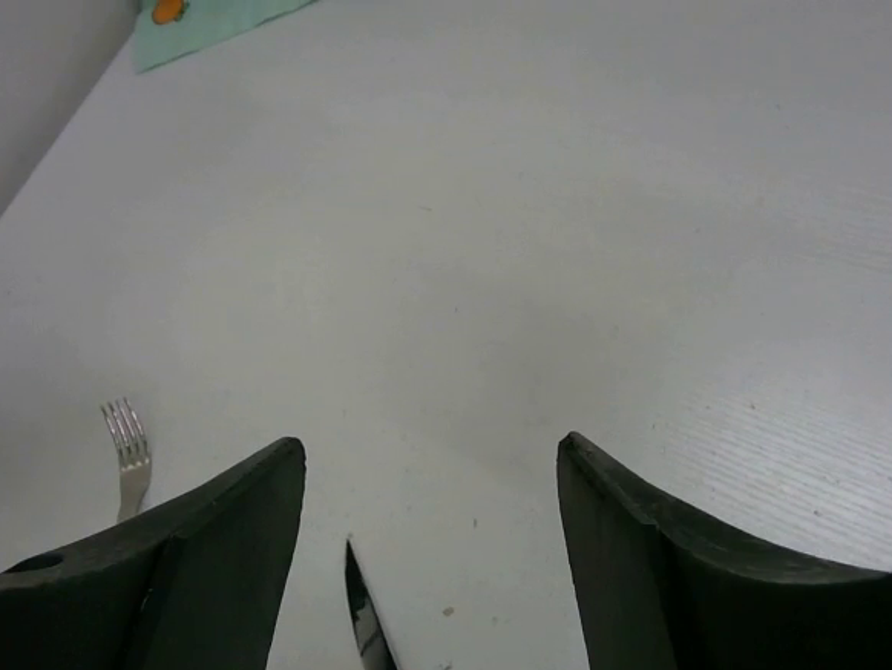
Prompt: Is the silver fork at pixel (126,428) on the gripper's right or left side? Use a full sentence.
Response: From the hand's current position, the silver fork at pixel (126,428) is to the left.

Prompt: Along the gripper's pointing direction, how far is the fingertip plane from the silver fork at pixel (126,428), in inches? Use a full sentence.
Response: The gripper's remaining advance to be level with the silver fork at pixel (126,428) is 6.1 inches.

